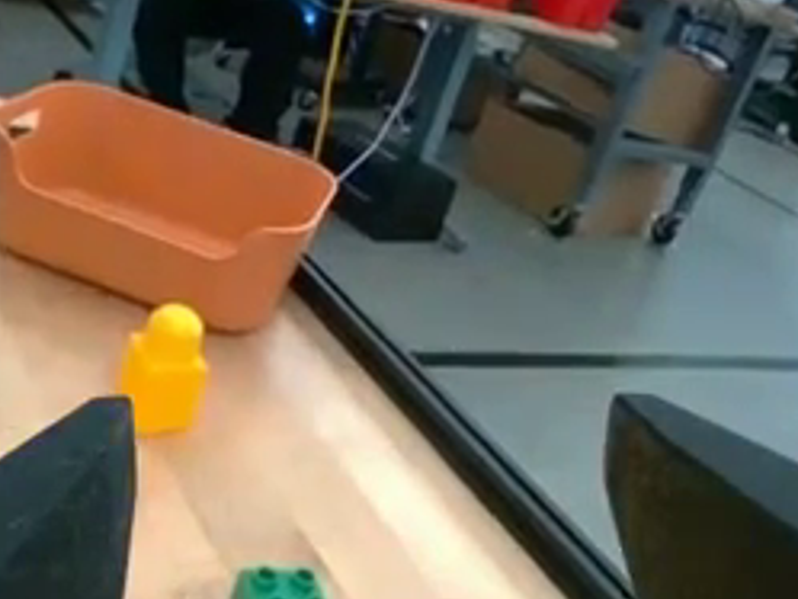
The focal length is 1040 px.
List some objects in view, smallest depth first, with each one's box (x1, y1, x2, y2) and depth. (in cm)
1. yellow toy figure: [122, 304, 208, 436], 48.7 cm
2. cardboard box: [513, 42, 727, 147], 361.5 cm
3. cardboard box: [465, 86, 673, 237], 375.9 cm

